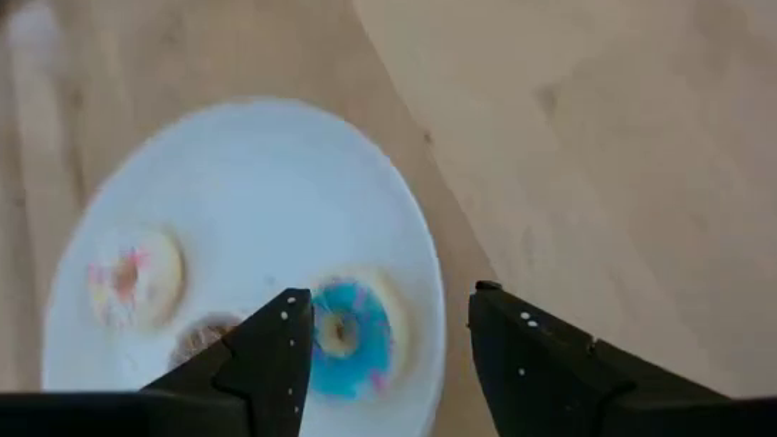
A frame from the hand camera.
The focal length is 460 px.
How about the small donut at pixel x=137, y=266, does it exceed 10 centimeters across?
no
